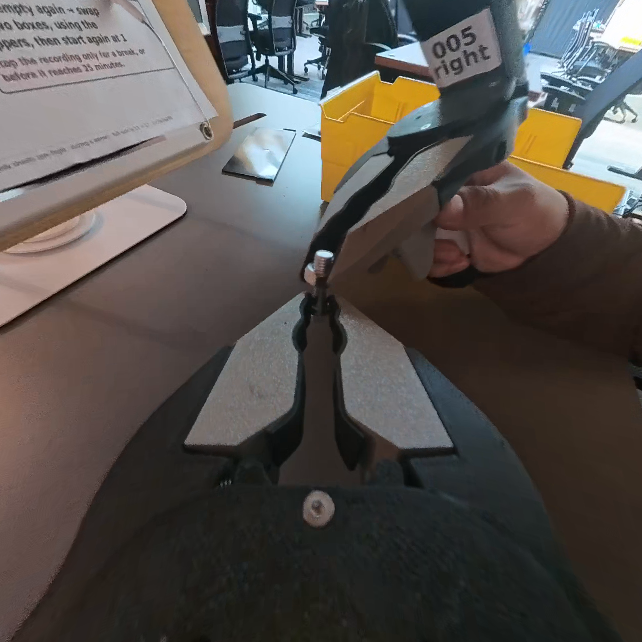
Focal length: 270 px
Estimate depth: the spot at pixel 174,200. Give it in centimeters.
31 centimeters
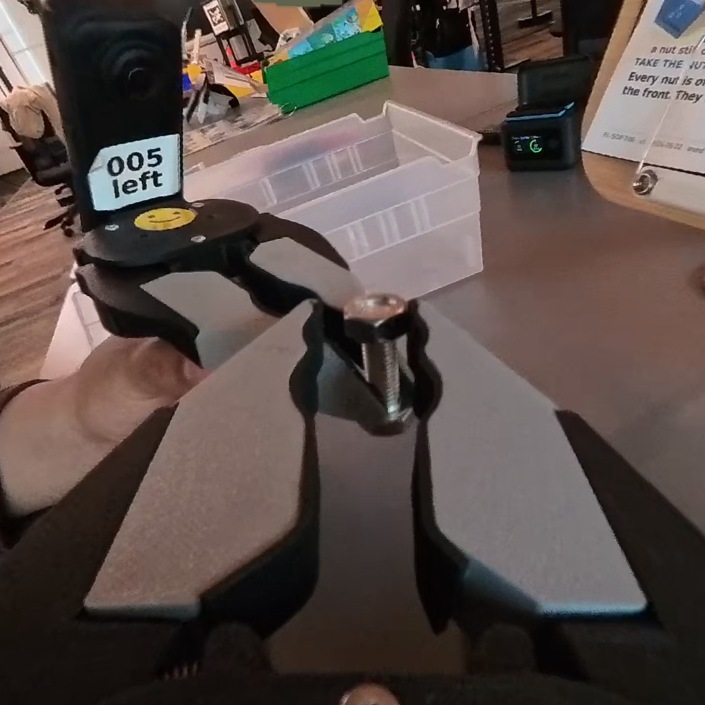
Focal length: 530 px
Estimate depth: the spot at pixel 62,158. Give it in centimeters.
440 centimeters
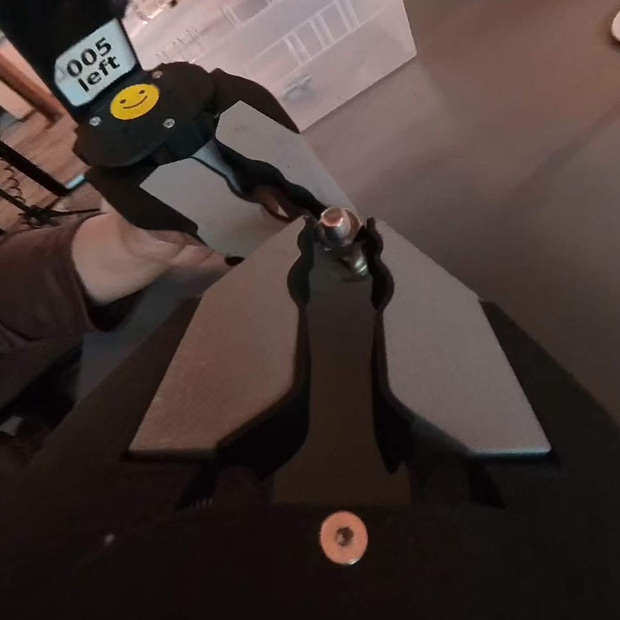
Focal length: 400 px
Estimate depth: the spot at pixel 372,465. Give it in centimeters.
19 centimeters
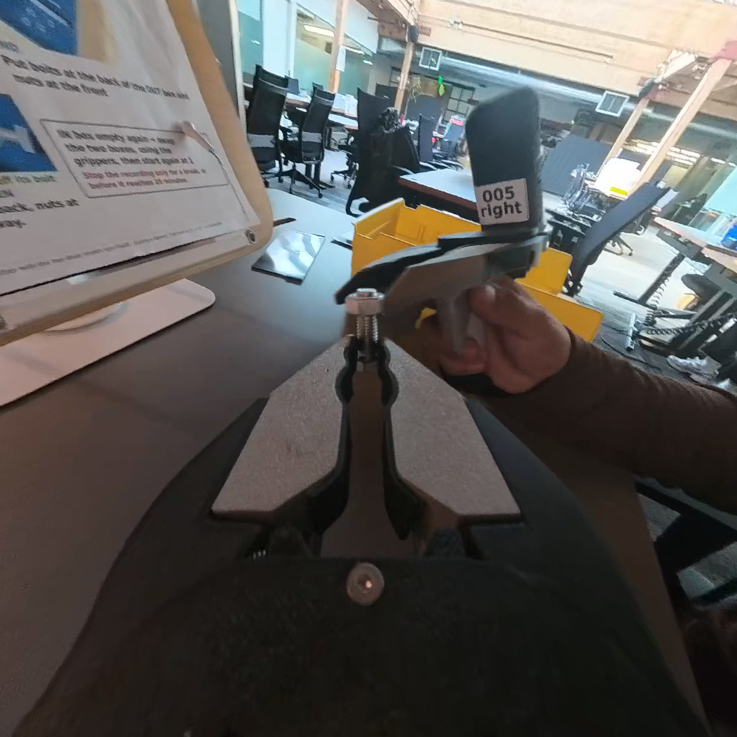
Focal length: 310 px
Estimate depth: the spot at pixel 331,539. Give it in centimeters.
19 centimeters
